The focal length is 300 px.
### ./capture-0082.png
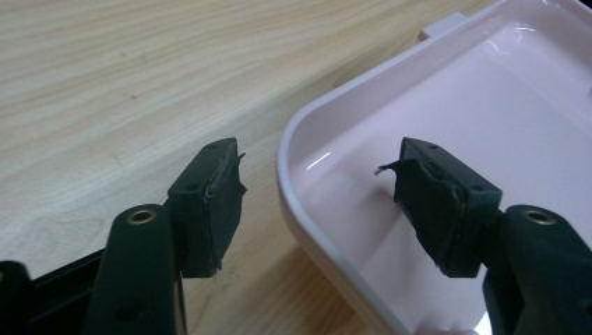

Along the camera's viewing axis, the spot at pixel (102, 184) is 0.153 metres out.
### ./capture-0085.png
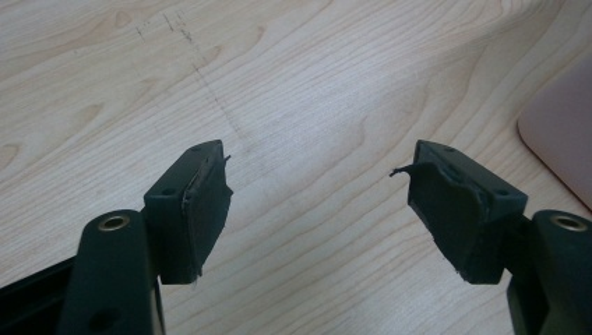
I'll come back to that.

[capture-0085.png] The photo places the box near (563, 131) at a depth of 0.157 metres.
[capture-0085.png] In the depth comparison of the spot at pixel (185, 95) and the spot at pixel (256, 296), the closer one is the spot at pixel (256, 296).
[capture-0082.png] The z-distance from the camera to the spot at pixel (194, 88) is 0.190 metres.
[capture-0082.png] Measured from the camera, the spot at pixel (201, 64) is 0.198 metres away.
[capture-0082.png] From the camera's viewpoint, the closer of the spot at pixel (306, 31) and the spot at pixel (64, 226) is the spot at pixel (64, 226).
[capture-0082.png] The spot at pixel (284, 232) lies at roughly 0.175 metres from the camera.
